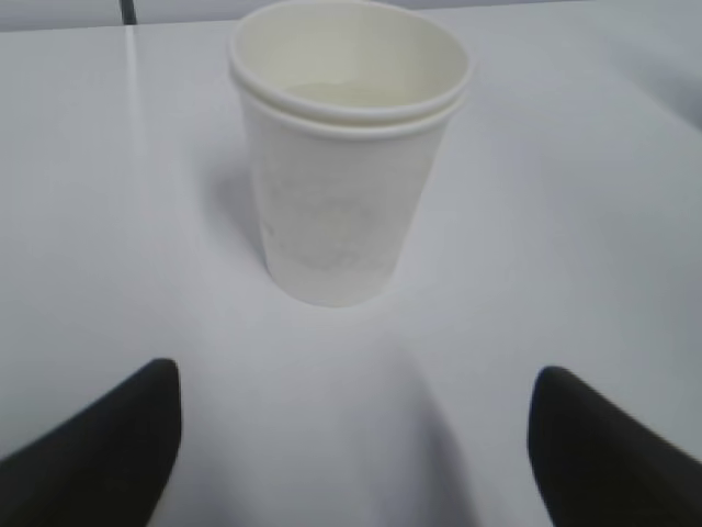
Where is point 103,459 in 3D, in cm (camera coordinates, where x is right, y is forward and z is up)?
(-3.6, 8.0, -3.1)

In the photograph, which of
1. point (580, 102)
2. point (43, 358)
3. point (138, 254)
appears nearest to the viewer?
point (43, 358)

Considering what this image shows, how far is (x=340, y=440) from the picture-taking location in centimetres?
15.7

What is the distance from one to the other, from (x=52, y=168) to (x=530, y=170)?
0.222 meters

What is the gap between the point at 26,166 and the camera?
234 mm

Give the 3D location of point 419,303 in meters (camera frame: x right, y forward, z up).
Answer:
(0.025, 0.200, -0.021)

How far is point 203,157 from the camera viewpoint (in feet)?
0.829

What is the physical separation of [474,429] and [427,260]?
0.073 m

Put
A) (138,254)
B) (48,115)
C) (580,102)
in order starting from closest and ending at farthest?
1. (138,254)
2. (48,115)
3. (580,102)

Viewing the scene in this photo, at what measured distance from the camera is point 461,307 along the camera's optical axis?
20.0cm

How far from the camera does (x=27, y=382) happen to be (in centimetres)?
16.0

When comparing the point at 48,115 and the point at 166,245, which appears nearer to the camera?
the point at 166,245

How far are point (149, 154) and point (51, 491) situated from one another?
0.204 m

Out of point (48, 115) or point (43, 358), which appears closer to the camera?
point (43, 358)

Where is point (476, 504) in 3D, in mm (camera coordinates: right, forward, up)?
(34, 148, -70)

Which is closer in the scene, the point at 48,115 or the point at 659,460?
the point at 659,460

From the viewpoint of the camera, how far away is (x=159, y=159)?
9.75 inches

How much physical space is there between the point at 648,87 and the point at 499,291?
238 millimetres

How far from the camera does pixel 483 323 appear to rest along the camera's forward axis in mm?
195

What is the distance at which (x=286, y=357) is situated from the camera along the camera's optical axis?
176 mm

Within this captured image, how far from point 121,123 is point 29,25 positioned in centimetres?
13.7

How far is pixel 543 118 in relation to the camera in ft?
1.032

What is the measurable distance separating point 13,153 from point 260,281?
0.133m
